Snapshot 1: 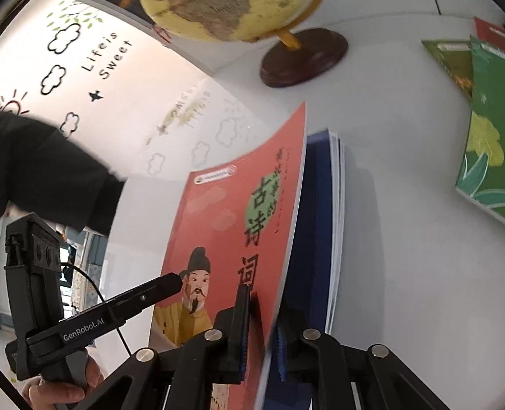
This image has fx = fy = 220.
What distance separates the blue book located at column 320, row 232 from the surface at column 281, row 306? About 2.5 inches apart.
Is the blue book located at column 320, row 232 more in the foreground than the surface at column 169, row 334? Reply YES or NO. YES.
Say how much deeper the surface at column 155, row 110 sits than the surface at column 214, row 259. The surface at column 155, row 110 is 47.8 inches farther back.
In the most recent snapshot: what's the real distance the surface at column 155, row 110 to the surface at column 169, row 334 approx 62.6 inches
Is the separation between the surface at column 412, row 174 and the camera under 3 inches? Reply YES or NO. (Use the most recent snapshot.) NO.
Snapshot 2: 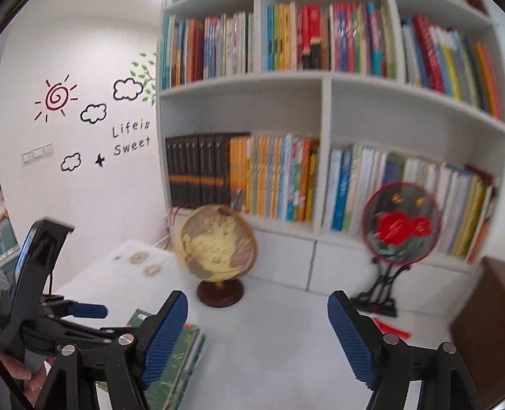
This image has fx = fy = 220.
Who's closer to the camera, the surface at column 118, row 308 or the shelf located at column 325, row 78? The shelf located at column 325, row 78 is nearer.
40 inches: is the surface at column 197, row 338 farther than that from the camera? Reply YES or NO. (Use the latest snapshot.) NO.
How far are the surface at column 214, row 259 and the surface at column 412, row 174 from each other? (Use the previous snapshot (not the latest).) About 6.6 inches apart.
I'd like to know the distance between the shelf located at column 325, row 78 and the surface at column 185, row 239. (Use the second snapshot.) Just about 18.6 inches.
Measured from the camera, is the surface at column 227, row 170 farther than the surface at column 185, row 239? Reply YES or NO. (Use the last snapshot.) YES.
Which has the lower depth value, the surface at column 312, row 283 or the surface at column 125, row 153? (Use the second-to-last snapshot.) The surface at column 312, row 283, by the look of it.
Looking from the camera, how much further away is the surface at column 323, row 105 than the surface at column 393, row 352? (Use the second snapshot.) Roughly 14.5 inches.
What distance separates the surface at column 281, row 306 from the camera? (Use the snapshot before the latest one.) Depth: 3.7 inches.
